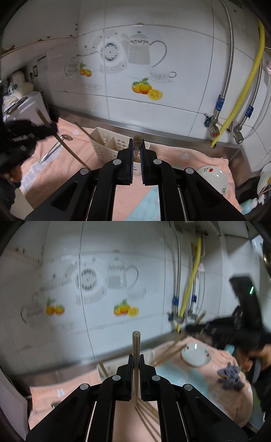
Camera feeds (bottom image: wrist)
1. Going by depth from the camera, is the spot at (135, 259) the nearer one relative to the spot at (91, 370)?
Yes.
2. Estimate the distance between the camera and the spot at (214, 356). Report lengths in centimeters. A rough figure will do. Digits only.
45
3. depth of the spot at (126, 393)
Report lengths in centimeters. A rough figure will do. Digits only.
6
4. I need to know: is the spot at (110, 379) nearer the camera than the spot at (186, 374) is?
Yes.
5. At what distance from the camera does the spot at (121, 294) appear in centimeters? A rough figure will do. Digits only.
34
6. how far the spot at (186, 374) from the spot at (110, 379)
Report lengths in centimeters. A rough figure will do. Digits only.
46
